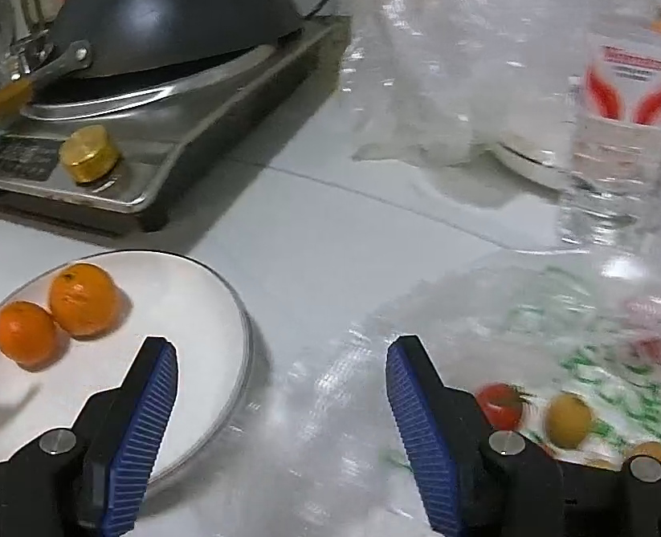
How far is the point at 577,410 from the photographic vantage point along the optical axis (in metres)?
0.203

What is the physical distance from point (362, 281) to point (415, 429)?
8.72 inches

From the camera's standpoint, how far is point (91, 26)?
1.283 feet

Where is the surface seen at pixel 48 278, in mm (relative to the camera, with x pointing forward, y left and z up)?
(281, 180, -10)

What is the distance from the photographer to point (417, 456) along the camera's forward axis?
92mm

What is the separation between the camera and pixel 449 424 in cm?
8.7

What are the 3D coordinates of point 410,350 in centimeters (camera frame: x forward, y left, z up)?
(11.3, -1.9, -1.9)

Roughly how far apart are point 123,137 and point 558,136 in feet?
1.060

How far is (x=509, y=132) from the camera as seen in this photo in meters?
0.354

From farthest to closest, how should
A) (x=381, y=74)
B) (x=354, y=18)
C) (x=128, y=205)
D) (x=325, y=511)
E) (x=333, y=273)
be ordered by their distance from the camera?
(x=354, y=18) > (x=381, y=74) > (x=333, y=273) > (x=128, y=205) > (x=325, y=511)

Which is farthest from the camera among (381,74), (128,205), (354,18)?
(354,18)

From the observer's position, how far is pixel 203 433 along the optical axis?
22.0 centimetres

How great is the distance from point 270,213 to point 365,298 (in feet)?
0.390

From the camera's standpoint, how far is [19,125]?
1.228 ft

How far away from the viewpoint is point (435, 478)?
8.0cm

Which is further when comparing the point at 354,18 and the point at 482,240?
the point at 354,18

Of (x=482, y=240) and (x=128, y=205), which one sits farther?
(x=482, y=240)

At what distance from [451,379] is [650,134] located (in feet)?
0.579

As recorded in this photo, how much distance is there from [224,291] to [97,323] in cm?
7.9

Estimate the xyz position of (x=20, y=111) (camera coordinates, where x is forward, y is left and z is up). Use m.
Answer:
(0.388, 0.296, 0.145)

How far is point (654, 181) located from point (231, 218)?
0.303 m

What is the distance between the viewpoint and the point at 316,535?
0.189 meters

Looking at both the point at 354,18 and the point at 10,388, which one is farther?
the point at 354,18
